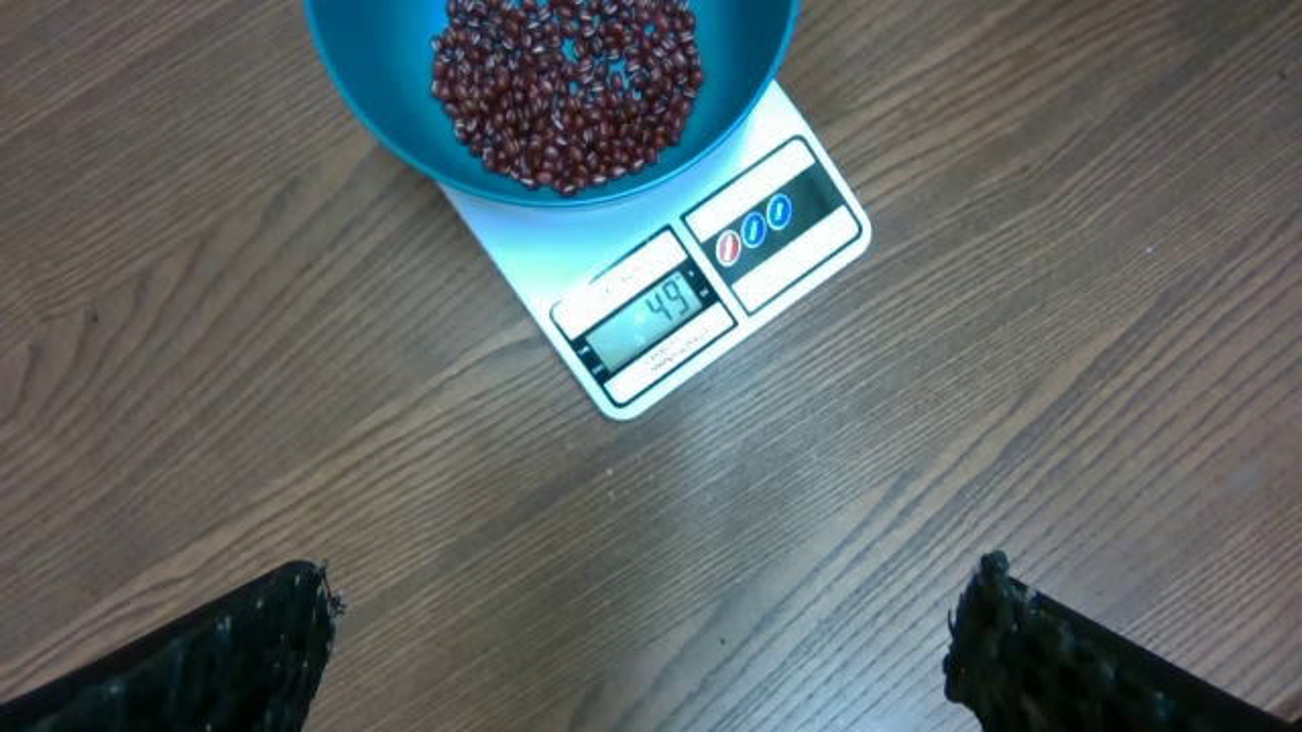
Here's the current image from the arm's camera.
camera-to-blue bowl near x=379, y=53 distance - 25 cm
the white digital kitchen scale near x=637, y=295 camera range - 30 cm
